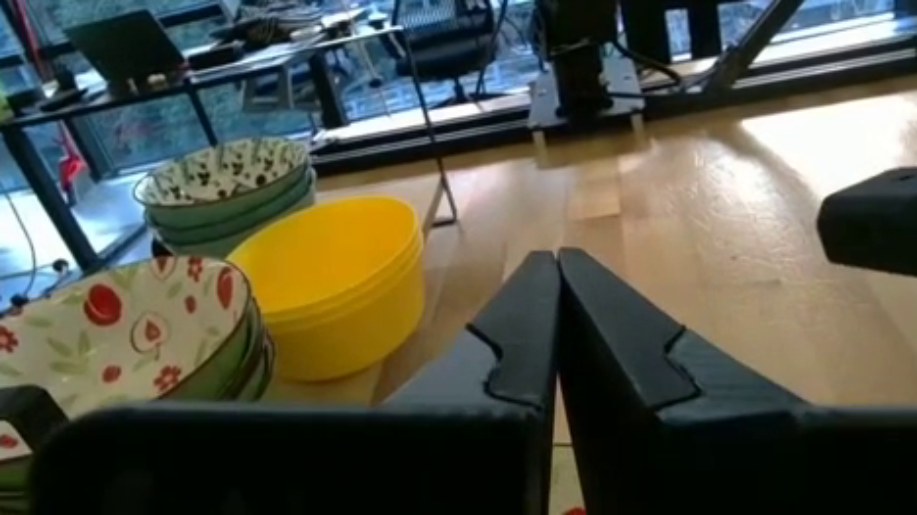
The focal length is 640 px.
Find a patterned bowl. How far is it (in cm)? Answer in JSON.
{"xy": [228, 177], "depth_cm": 50.8}
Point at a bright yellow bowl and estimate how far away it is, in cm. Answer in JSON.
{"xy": [328, 263], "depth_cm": 40.4}
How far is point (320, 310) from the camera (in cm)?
31.9
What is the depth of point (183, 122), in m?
3.483
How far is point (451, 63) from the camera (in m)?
2.694
